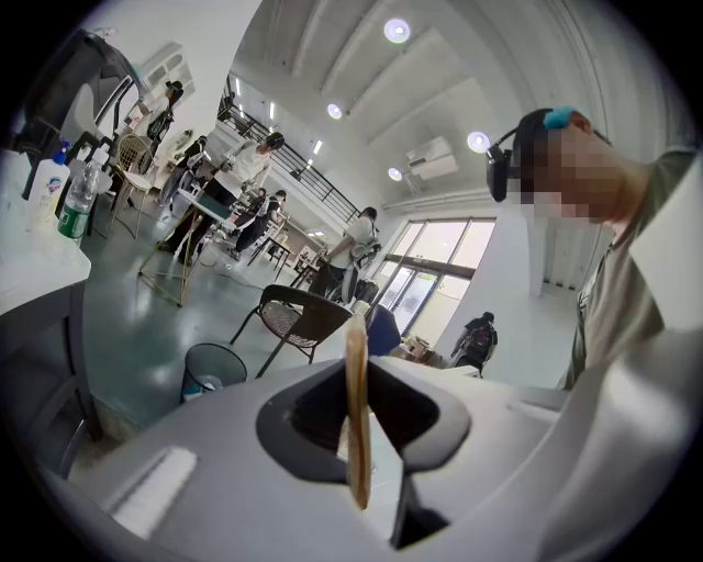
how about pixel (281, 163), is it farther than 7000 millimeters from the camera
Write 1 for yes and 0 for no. 0
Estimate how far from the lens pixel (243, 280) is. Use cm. About 208.7 centimeters.
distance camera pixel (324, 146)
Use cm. It's roughly 495.6 centimeters from the lens.
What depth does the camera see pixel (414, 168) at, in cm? Somewhere near 412.6 centimeters.
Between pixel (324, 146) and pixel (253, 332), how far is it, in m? ~6.435 meters
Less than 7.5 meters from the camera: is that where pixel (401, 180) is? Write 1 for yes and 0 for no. 1
